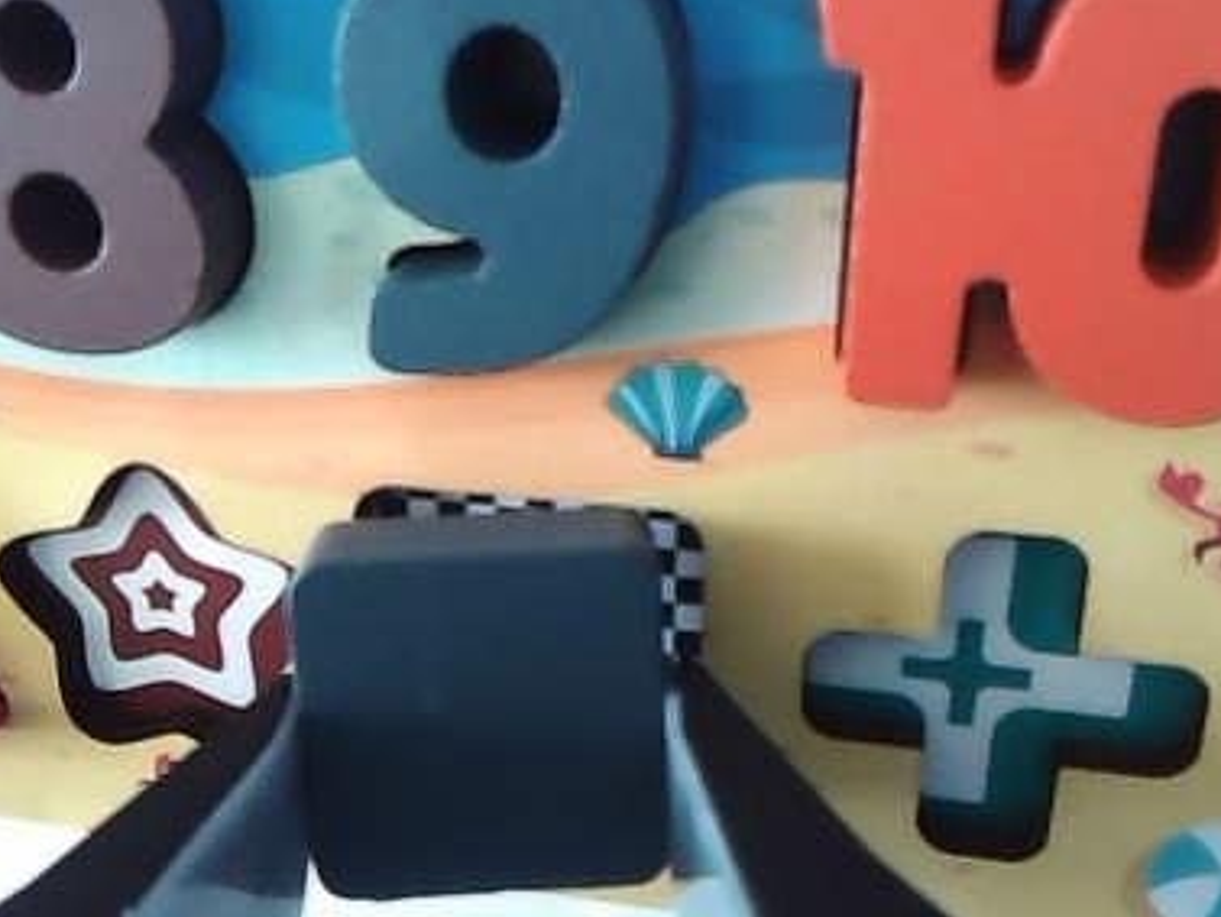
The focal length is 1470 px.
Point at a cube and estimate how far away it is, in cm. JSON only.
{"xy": [484, 698], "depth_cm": 12.2}
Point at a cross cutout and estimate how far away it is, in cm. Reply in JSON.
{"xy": [995, 685], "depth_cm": 13.9}
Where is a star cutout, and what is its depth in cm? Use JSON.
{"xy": [173, 601], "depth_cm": 15.4}
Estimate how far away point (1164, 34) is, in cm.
10.3
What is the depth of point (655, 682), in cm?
12.3
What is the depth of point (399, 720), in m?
0.122
